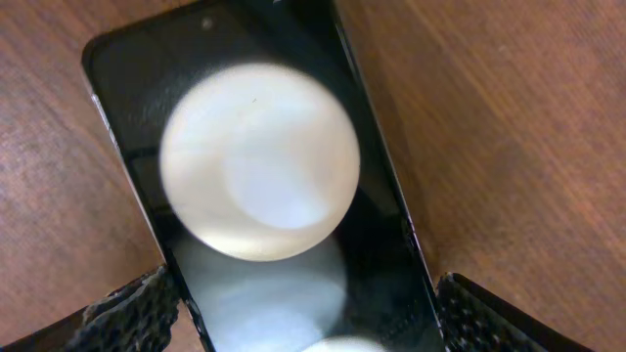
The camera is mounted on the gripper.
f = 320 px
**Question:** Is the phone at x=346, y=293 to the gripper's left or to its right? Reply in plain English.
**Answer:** Compared with the jaws, the phone at x=346, y=293 is off to the right.

